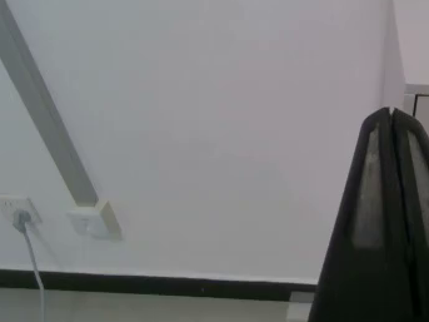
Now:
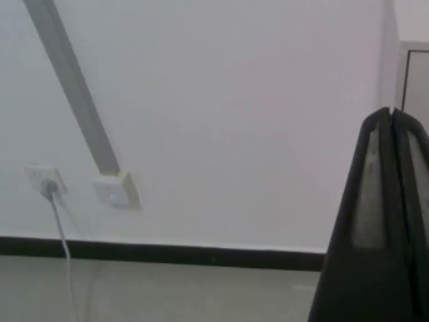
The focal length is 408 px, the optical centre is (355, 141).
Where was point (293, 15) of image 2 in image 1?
[283, 36]
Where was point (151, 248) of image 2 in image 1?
[135, 280]
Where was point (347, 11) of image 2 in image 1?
[343, 32]
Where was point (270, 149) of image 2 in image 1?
[261, 179]
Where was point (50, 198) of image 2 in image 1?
[23, 229]
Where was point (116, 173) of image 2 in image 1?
[94, 203]
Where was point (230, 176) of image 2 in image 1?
[218, 206]
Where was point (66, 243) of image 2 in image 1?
[39, 274]
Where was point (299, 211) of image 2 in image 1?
[293, 242]
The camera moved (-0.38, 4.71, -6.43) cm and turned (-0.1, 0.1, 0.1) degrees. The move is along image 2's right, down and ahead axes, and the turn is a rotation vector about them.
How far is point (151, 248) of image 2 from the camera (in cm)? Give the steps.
In image 1: (135, 280)
Lens distortion: small
Without the rotation = (135, 280) rotated by (0.1, -0.1, -0.1) degrees = (134, 280)
Parallax in y = 280 - 248 = 32 px
Pixels from centre = 280 - 141 = 139 px
Depth = (focal length · move down - pixels from centre · move ahead) / parallax = (408 · 4.71 - 139 · (-6.43)) / 32 = (1921.68 - (-893.77)) / 32 = 2815.45 / 32 = 88.0 cm
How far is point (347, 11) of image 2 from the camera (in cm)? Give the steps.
In image 1: (343, 32)
Lens distortion: small
Without the rotation = (343, 32) rotated by (0.1, -0.1, -0.1) degrees = (342, 31)
Parallax in y = 31 - 11 = 20 px
Pixels from centre = 31 - 141 = -110 px
Depth = (focal length · move down - pixels from centre · move ahead) / parallax = (408 · 4.71 - (-110) · (-6.43)) / 20 = (1921.68 - 707.3) / 20 = 1214.38 / 20 = 60.7 cm
